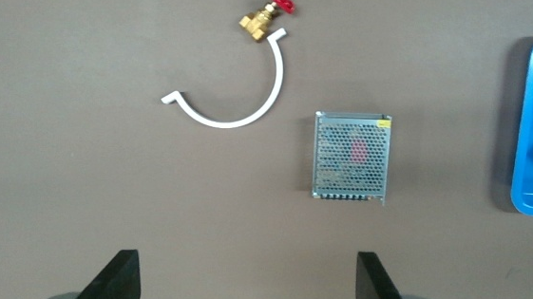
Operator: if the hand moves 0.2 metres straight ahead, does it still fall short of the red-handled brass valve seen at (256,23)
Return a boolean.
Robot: True
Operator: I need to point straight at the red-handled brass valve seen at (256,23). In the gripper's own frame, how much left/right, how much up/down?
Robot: Left 0.011 metres, up 0.181 metres
